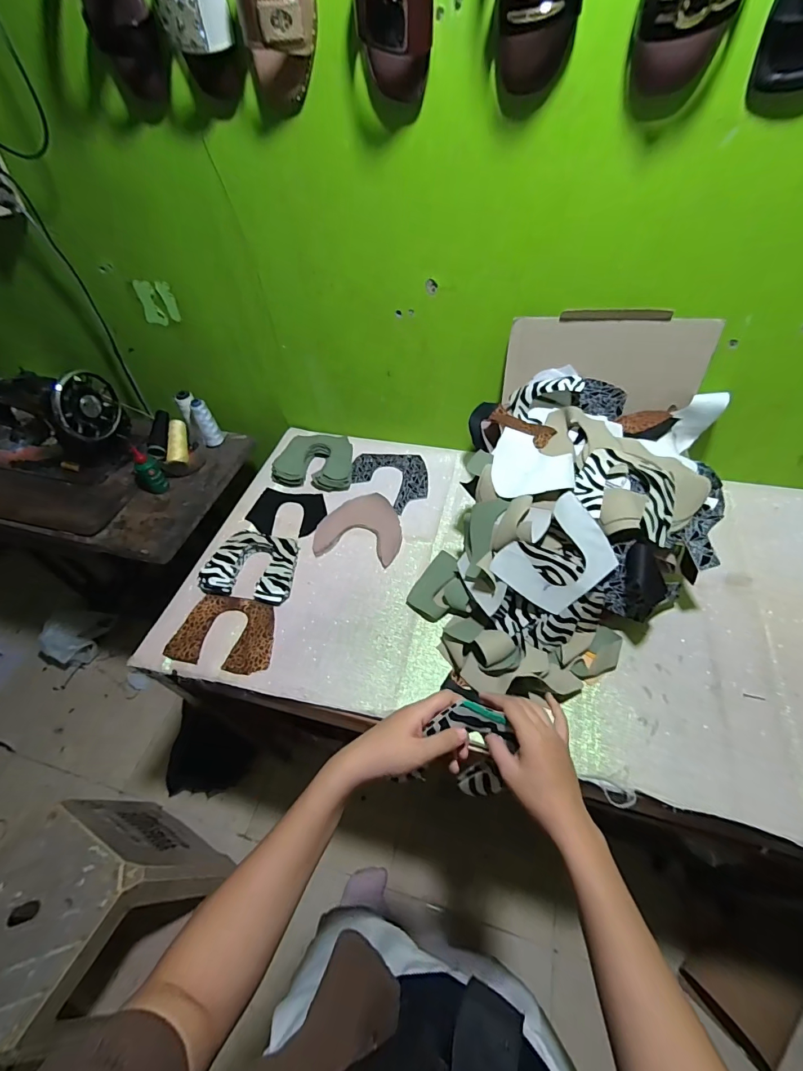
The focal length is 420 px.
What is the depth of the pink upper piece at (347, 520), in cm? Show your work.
Endpoints: (313, 535), (402, 535)
True span ≈ 17.5 cm
Span in the image = 402 - 313 = 89 px
Depth = focal length × true span / span in the image = 420 × 17.5 / 89 = 82.6 cm
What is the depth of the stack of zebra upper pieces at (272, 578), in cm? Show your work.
Endpoints: (200, 570), (291, 587)
True span ≈ 17.1 cm
Span in the image = √((291 - 200)² + (587 - 570)²) = 93 px
Depth = focal length × true span / span in the image = 420 × 17.1 / 93 = 77.2 cm
